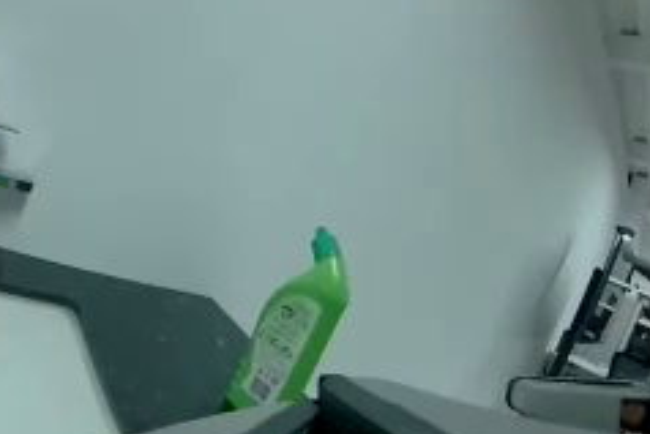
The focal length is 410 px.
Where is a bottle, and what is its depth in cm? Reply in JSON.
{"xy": [293, 323], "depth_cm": 45.5}
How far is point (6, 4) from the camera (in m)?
0.47
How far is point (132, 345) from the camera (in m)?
0.49
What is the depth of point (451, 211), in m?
1.41
